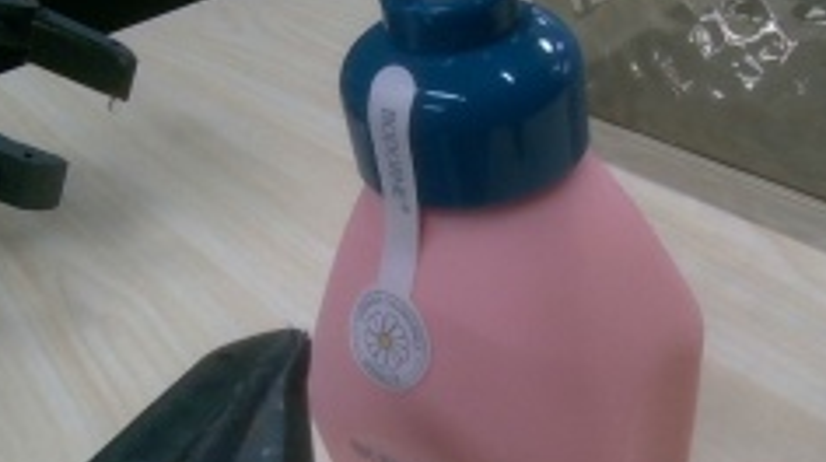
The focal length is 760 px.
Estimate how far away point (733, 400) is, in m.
0.23
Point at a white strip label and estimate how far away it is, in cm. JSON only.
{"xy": [393, 229], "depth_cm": 11.9}
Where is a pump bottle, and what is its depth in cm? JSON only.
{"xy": [509, 407], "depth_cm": 12.4}
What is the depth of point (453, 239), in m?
0.12
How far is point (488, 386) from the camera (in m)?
0.12
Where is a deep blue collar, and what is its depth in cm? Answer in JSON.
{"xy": [467, 92], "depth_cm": 10.6}
